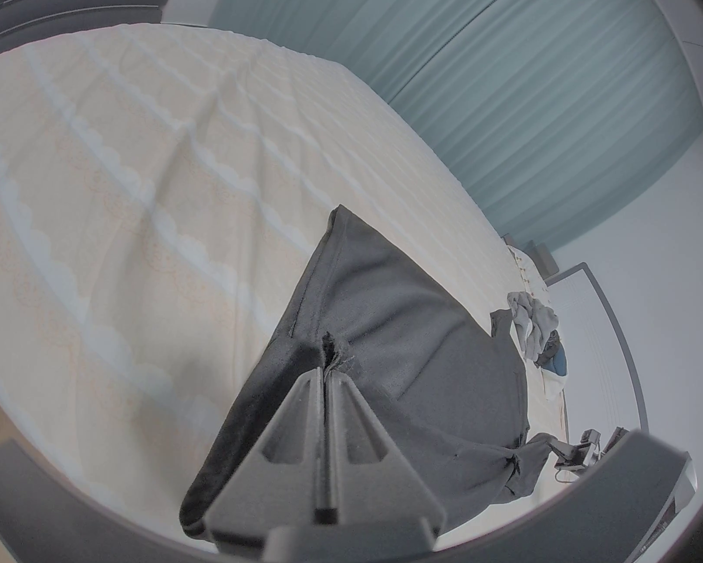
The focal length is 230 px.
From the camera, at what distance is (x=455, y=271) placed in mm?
421

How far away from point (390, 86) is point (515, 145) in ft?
2.972

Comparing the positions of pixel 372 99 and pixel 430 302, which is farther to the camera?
pixel 372 99

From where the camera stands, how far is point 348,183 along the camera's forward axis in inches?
11.60

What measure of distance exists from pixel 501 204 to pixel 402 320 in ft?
5.701

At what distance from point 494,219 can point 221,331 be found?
1940 mm

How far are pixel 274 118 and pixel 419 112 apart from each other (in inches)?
54.12

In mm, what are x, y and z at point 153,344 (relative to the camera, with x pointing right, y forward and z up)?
(-104, 92, -36)

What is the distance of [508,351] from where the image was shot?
44.8 cm

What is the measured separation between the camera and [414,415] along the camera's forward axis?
0.615 ft

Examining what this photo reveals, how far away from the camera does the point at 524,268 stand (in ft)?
3.971

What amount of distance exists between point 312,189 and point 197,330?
188 mm

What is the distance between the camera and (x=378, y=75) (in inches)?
42.34

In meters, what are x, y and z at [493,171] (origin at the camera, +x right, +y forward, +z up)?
(0.997, 1.321, 0.730)

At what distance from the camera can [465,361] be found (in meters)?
0.297

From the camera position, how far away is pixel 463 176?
140.4cm

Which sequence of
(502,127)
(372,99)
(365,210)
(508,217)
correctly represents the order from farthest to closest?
(508,217)
(502,127)
(372,99)
(365,210)

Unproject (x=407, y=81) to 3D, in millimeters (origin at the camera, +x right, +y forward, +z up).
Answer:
(381, 1072, 1217)

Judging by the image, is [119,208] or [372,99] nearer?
[119,208]

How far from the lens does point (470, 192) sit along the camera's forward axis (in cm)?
147.2

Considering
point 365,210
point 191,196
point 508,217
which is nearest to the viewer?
point 191,196

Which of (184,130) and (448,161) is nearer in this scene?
(184,130)
